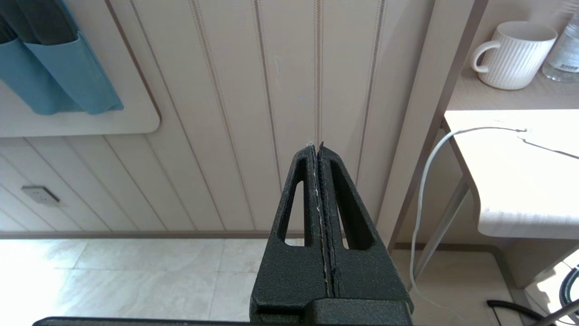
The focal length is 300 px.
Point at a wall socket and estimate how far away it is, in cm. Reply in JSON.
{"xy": [41, 195], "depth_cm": 98.9}
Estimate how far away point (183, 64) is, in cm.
64.3
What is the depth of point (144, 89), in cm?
67.0
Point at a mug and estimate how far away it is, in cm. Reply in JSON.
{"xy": [519, 45], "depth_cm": 48.5}
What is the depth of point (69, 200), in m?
1.004
